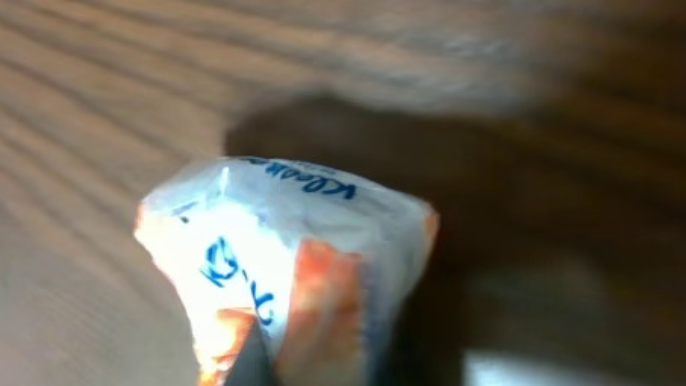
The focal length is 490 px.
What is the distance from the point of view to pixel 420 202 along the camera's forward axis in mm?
85

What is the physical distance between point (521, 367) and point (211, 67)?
0.08 meters

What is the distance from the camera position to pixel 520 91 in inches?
2.87

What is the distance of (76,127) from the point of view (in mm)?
130

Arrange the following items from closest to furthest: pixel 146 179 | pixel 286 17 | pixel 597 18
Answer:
pixel 597 18 < pixel 286 17 < pixel 146 179

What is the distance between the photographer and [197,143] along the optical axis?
10.9cm

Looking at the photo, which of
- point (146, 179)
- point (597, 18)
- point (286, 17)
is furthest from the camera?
point (146, 179)

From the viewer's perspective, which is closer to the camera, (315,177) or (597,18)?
(597,18)

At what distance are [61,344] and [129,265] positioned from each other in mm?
73

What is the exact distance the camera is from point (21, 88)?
137 millimetres

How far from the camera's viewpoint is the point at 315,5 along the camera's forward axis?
0.08m

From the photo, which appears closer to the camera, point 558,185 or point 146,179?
point 558,185

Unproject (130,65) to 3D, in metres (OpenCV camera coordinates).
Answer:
(-0.050, -0.030, 0.111)

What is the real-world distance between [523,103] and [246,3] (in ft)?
0.17

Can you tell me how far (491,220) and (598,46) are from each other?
30mm

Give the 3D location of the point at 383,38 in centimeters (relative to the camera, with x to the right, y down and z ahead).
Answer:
(0.7, -2.5, 8.0)

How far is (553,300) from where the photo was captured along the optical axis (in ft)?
0.27

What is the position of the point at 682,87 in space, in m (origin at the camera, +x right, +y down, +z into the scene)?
(0.042, -0.013, 0.064)

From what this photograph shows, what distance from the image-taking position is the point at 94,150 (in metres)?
0.13

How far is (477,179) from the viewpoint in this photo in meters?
0.08

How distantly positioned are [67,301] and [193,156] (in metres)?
0.10
